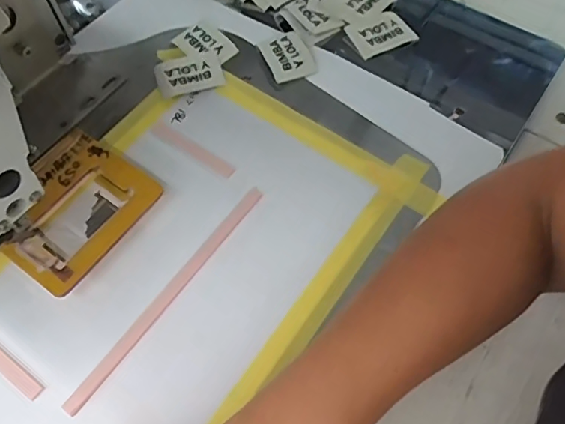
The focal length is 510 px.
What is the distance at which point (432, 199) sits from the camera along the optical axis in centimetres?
38.5

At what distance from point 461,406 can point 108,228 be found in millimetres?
274

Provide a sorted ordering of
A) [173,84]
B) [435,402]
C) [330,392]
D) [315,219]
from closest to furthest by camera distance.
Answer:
1. [330,392]
2. [435,402]
3. [315,219]
4. [173,84]

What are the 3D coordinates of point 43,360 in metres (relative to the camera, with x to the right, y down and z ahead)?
(-0.160, 0.099, 0.338)

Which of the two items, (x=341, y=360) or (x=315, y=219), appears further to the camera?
(x=315, y=219)

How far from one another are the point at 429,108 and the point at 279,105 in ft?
0.42

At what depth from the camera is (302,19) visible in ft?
1.56

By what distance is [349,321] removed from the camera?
0.29 m

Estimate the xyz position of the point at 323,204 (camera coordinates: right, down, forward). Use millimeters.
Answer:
(32, -6, 395)

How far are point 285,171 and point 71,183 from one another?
0.16 metres

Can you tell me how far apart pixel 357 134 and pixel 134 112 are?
0.631 feet

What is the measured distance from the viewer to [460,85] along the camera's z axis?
445 millimetres

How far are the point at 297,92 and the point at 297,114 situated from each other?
2.4cm

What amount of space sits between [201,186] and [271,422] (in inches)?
7.86

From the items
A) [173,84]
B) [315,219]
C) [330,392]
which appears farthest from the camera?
[173,84]

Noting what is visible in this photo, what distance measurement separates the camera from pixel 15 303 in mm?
357

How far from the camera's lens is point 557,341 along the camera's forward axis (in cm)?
35.6

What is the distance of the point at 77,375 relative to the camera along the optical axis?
334 millimetres

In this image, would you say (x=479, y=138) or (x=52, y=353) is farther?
(x=479, y=138)

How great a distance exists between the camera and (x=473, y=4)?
19.87 inches

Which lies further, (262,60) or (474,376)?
(262,60)

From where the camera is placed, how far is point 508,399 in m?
0.34

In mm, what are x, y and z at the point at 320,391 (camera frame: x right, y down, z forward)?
(20, 95, 267)
